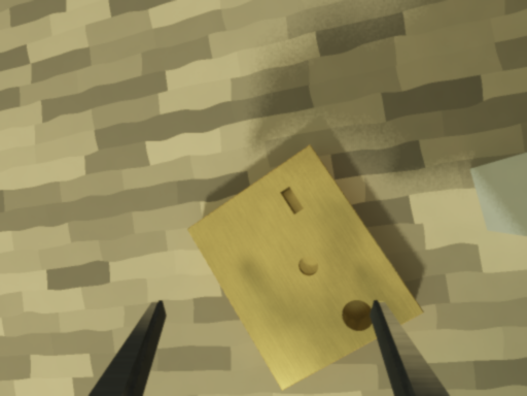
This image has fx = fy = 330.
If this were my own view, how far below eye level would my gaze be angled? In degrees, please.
78

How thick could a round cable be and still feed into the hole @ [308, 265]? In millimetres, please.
11

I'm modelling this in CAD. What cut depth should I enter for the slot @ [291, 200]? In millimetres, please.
11

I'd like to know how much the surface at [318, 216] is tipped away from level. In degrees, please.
0

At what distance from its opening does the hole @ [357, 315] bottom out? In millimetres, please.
18

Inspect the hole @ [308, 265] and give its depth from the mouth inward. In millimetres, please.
5

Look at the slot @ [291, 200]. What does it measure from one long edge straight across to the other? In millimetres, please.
6

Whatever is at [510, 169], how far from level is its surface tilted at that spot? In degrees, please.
90

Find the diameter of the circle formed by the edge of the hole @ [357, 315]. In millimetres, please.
16

